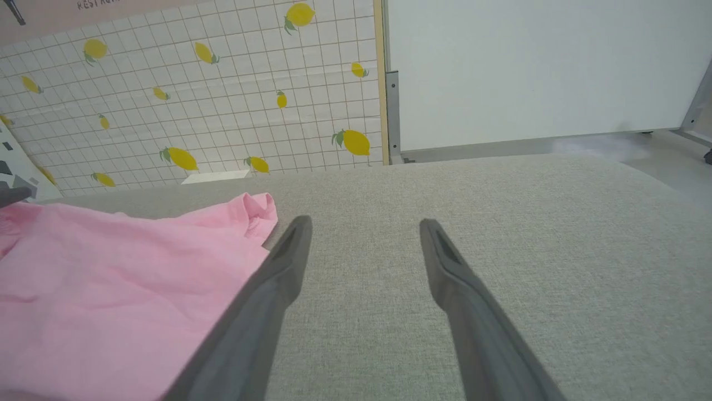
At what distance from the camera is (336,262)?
22.8 cm

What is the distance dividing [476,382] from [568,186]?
1.028ft

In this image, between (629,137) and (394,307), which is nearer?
(394,307)

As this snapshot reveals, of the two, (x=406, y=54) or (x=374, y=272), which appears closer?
(x=374, y=272)

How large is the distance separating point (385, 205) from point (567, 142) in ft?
3.510

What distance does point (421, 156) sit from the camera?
3.474 feet

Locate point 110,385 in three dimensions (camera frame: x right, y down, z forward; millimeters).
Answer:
(-130, 98, 138)

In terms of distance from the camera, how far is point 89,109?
828 mm

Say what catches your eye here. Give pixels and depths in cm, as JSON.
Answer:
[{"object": "plain white panel", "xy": [529, 73], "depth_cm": 88.6}, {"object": "partition", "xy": [222, 100], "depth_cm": 80.7}]

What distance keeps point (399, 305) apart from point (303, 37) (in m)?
0.740

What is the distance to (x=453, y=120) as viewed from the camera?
0.982m

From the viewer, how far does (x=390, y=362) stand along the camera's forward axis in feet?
0.521

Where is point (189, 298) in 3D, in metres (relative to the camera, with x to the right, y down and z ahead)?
(-0.115, 0.068, 0.187)

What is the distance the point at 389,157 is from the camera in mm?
954

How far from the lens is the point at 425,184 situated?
32.7 centimetres

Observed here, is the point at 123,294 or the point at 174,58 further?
the point at 174,58

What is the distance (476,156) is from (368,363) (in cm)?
104.1

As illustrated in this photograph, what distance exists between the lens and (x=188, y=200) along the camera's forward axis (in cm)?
35.8
